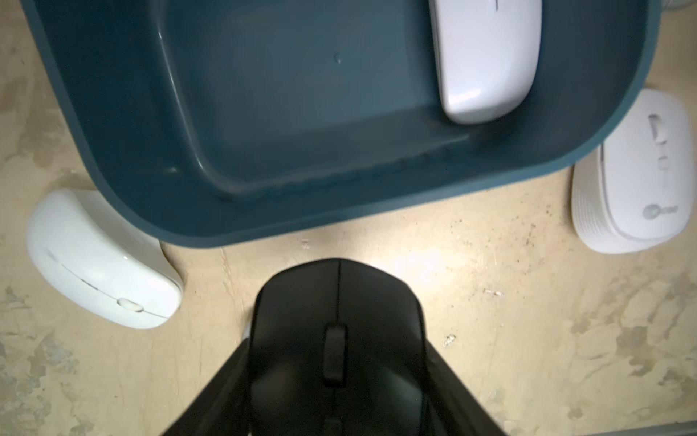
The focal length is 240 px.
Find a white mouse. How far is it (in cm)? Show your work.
Position in the image: (487, 33)
Edge pixels: (436, 62), (537, 62)
Span in the image = 537 - 436 = 101 px
Physical span ≈ 5.2 cm
Depth = focal length · physical span / span in the image = 240 · 5.2 / 101 = 12.4 cm
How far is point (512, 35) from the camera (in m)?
0.124
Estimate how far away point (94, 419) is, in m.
0.205
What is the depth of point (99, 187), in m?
0.104
